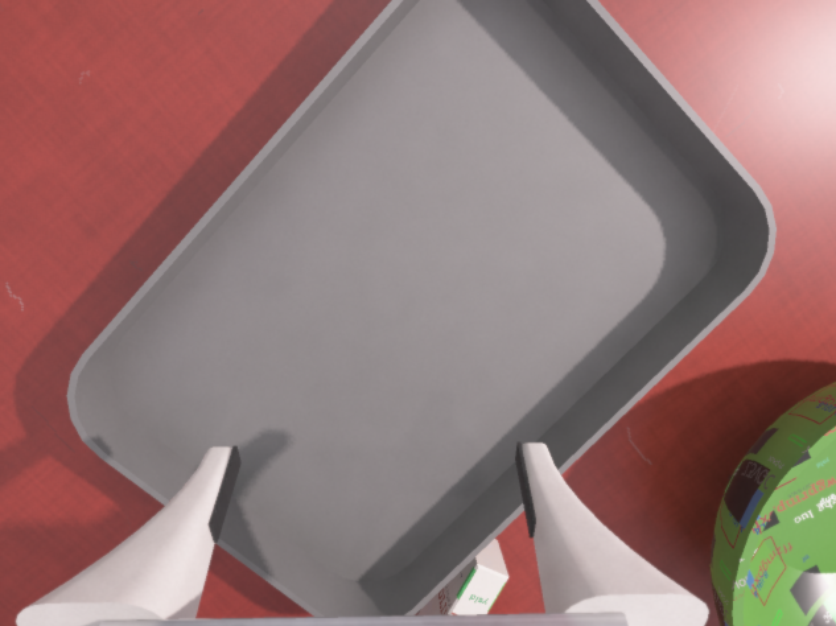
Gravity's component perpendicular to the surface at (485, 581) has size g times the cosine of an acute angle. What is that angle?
~0 deg.
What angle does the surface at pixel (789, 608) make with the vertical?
~51 deg.
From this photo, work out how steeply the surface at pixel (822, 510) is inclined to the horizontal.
~0 deg.
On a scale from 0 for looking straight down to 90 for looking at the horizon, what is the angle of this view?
~13 deg.
